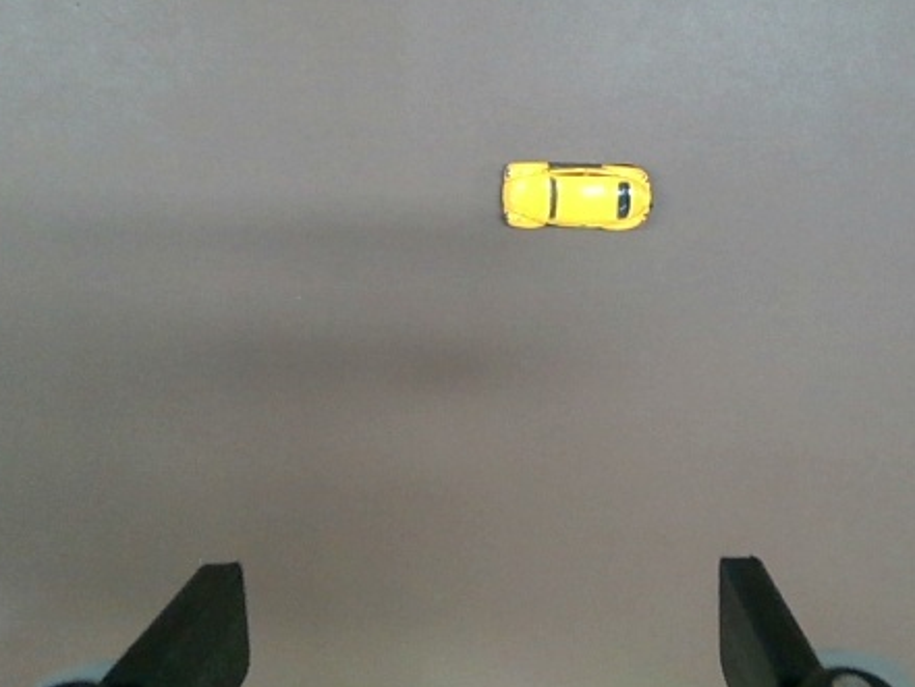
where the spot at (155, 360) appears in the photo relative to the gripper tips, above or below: above
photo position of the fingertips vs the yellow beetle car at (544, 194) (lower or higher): lower
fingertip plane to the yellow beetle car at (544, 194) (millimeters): 398
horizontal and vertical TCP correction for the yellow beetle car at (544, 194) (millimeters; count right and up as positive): [19, 73]
